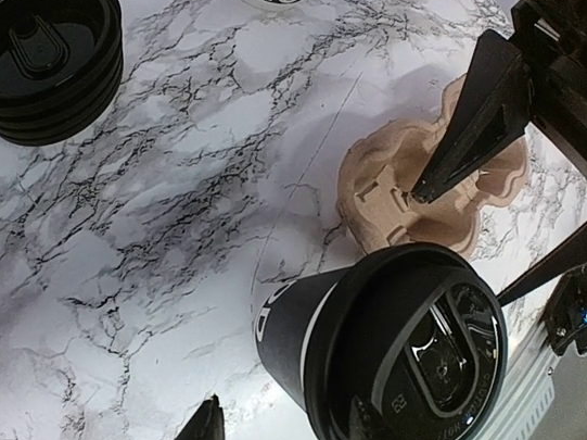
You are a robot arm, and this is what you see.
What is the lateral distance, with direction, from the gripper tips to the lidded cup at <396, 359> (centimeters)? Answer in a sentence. I need to move sideways to line up with the lidded cup at <396, 359>, and the move is 3.2 centimeters right.
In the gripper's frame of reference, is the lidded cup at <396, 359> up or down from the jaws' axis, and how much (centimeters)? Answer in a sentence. To bring the jaws onto the lidded cup at <396, 359> vertically in the wrist view, the gripper should travel 1.0 centimeters up.
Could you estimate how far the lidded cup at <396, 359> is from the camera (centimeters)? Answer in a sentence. The distance between the lens and the lidded cup at <396, 359> is 10.0 centimeters.
